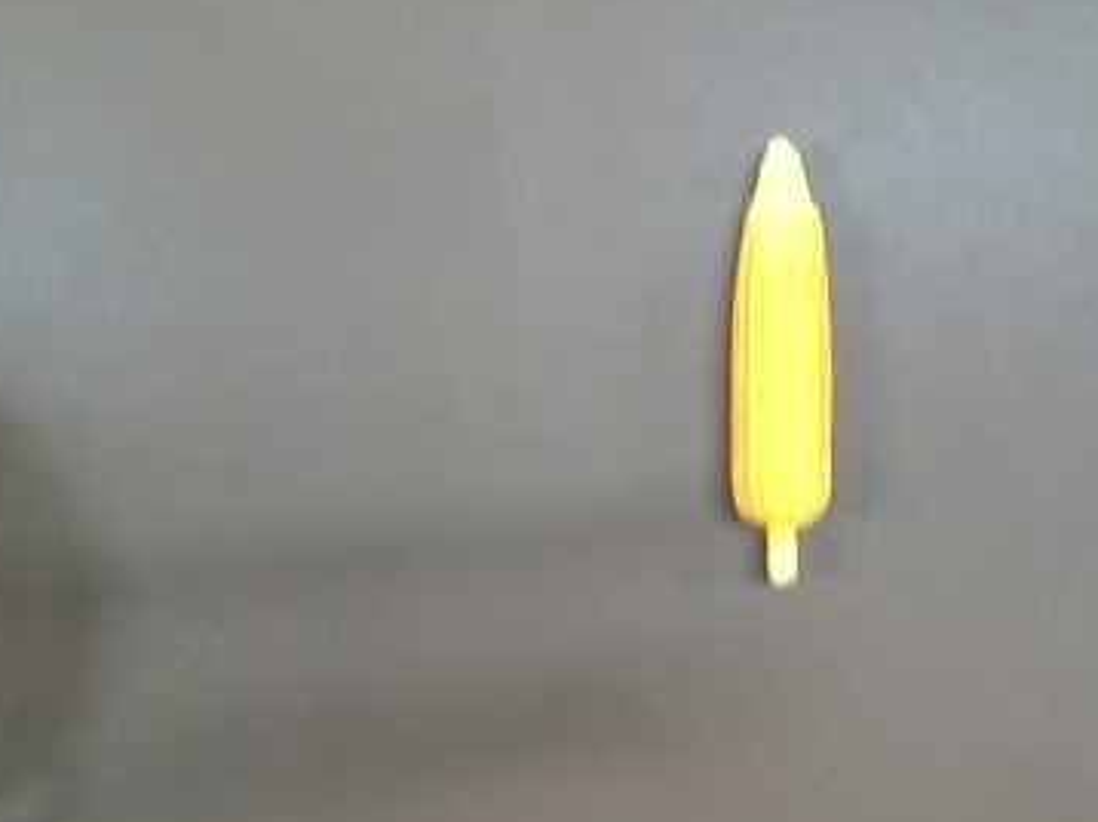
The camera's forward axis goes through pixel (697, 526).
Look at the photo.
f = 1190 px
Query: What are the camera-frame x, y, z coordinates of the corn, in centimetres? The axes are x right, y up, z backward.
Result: (3.8, 7.4, -55.2)
